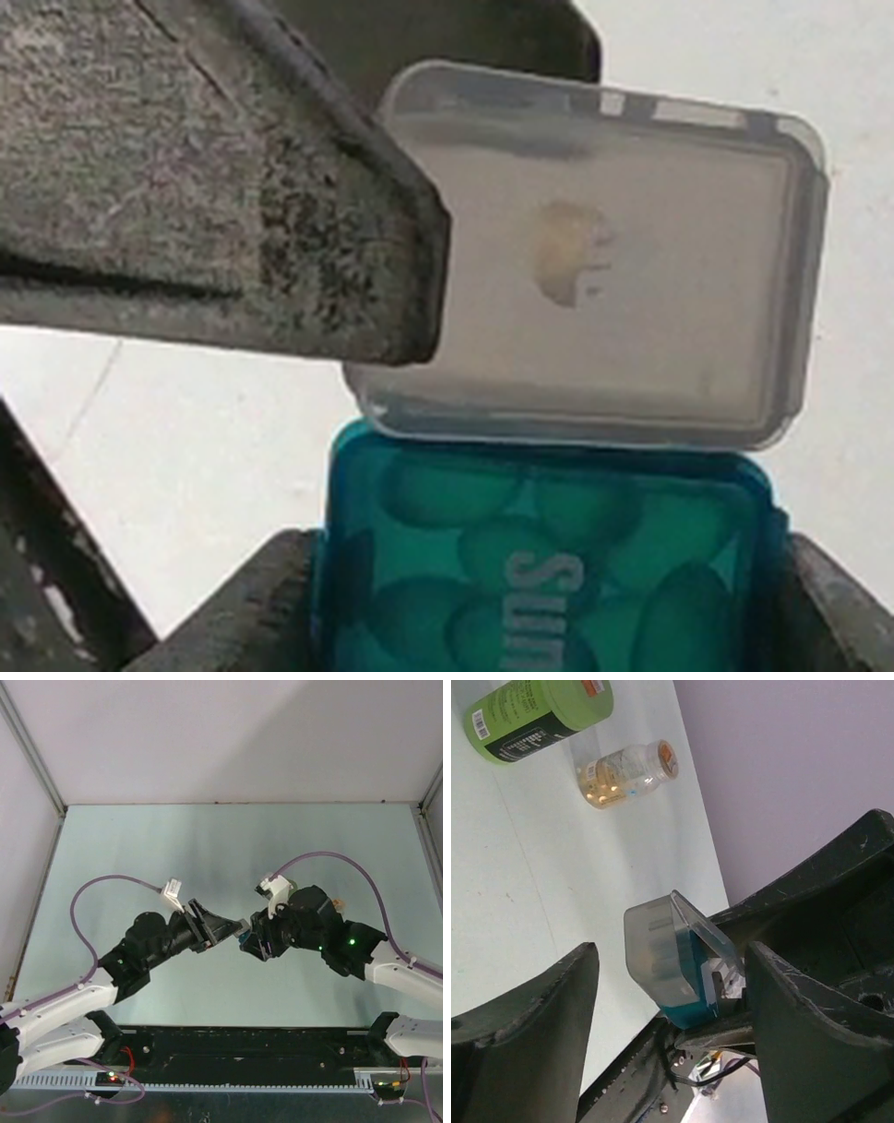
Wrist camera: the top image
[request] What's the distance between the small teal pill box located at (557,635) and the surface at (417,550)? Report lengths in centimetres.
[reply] approx. 1.4 centimeters
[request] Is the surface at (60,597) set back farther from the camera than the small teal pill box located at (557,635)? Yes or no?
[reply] yes
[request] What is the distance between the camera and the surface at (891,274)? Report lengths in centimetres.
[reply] approx. 30.0 centimeters
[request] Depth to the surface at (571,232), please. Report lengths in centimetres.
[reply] approx. 12.4 centimeters
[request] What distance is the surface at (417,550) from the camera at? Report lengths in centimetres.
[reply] approx. 12.8 centimeters
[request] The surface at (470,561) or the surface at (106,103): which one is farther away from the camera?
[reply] the surface at (470,561)
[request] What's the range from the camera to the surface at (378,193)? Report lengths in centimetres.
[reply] approx. 10.7 centimeters
